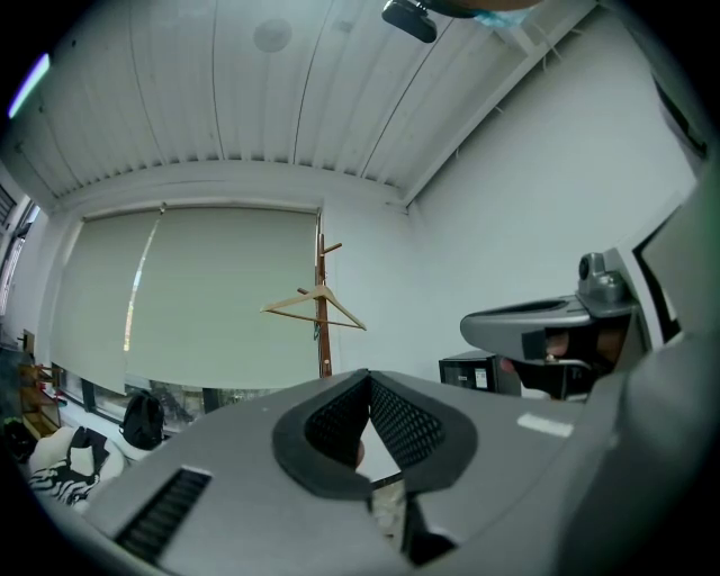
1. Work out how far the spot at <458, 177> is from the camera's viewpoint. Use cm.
131.3
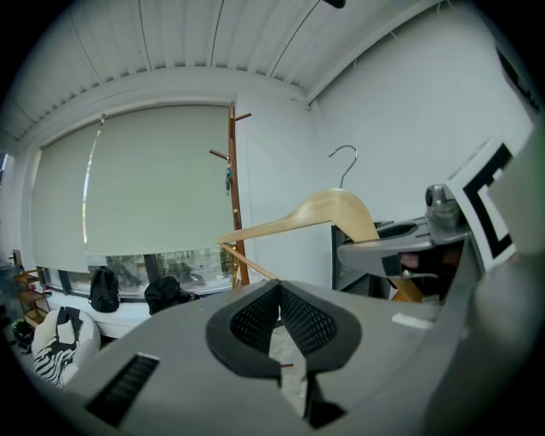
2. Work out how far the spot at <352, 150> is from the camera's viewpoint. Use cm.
112.6
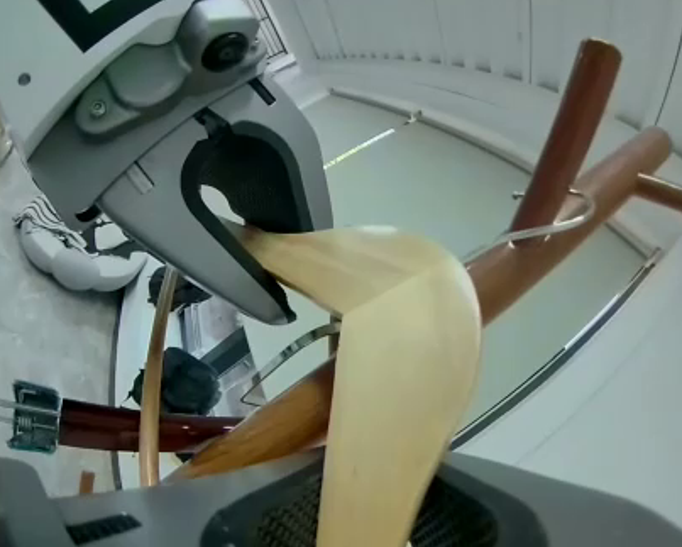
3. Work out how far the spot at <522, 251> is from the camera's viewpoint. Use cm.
10.0
